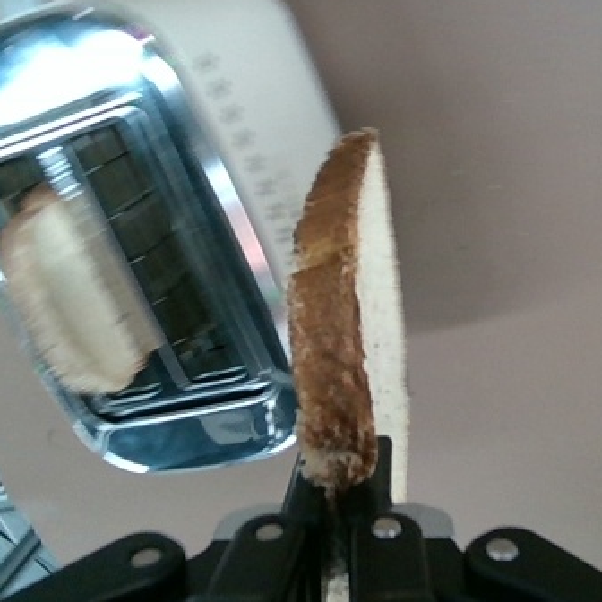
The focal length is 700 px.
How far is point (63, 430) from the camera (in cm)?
64.6
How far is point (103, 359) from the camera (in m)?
0.328
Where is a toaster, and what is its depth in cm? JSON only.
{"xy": [172, 108], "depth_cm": 30.2}
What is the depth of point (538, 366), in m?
0.528
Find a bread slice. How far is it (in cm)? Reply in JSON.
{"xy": [346, 323], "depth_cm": 13.0}
